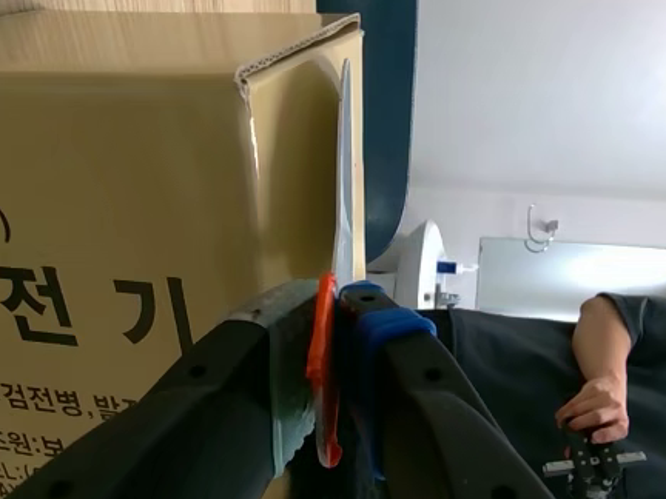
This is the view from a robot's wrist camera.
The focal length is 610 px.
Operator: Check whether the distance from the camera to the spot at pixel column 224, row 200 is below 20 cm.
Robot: Yes
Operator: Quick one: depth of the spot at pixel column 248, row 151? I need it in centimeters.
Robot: 11.4
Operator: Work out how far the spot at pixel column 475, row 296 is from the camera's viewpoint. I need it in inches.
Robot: 106.0
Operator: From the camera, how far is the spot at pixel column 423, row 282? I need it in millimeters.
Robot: 2408
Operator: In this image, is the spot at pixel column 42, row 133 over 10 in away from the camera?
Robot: No
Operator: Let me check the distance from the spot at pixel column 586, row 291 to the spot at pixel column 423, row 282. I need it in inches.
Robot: 34.4
